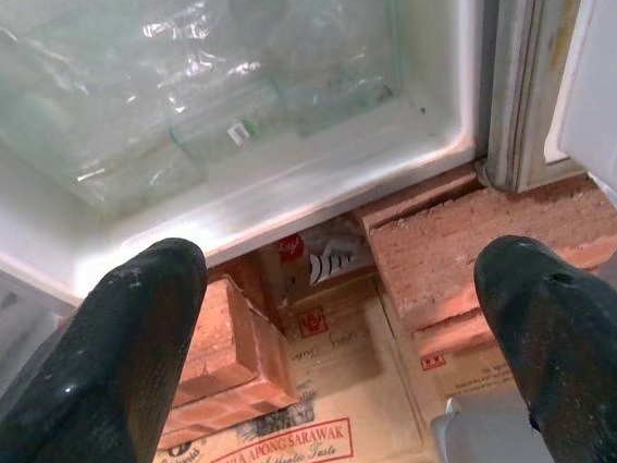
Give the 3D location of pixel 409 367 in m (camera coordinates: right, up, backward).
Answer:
(0.125, -0.168, -0.542)

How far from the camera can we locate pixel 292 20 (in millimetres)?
365

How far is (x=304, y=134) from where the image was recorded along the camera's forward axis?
45.3 centimetres

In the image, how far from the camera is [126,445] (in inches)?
2.51

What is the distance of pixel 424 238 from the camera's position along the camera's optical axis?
410 millimetres

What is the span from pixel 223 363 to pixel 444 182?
10.63 inches

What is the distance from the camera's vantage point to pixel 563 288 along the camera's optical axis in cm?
7.0

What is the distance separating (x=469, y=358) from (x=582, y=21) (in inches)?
15.40

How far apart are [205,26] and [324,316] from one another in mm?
395

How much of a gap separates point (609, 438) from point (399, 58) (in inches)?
16.15

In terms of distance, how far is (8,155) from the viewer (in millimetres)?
387

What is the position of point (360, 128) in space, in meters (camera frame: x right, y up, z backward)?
(0.051, 0.101, -0.438)

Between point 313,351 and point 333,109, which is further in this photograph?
point 313,351

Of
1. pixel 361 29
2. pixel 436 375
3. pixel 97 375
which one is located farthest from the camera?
pixel 436 375

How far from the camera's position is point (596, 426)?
0.06m

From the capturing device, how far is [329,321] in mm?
606

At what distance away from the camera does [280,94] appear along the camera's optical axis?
1.375 feet

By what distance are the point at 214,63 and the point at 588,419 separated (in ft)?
1.24

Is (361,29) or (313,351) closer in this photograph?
(361,29)

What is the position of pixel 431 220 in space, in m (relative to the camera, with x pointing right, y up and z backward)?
(0.115, 0.010, -0.415)

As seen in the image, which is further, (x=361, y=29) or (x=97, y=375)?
(x=361, y=29)

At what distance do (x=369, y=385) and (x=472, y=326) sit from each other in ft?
0.54

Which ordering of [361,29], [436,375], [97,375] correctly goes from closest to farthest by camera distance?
[97,375] → [361,29] → [436,375]
